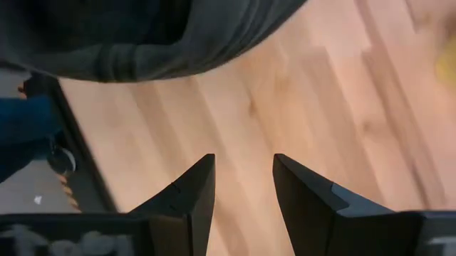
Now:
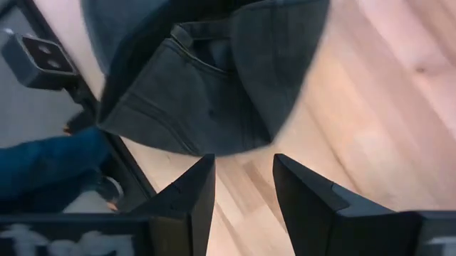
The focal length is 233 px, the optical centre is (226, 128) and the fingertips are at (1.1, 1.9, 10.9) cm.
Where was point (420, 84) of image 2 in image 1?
[363, 140]
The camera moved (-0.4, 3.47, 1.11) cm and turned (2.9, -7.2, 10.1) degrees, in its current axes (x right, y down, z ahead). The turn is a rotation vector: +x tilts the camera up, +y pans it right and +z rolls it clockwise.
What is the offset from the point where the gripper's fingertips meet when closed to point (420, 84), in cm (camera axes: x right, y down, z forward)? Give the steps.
In image 1: (363, 140)
Lens distortion: small
With the camera's turn undone = (363, 140) rotated by (-2.9, 7.2, -10.1) degrees = (407, 124)
Shift in y = 124 - 84 = 40 px
Pixels from centre = 124 - 128 = -4 px
Depth = (focal length * move down - pixels from centre * move ahead) / shift = (233 * 3.47 - (-4) * 1.11) / 40 = (808.51 - (-4.44)) / 40 = 812.95 / 40 = 20.3 cm
Right of the camera: about 17.2 cm
Down from the camera: about -3.8 cm
Offset = (right, down, depth) - fingertips = (17.2, -3.8, 20.3) - (1.1, 1.9, 10.9) = (16.1, -5.7, 9.4) cm
Between the fingers? no
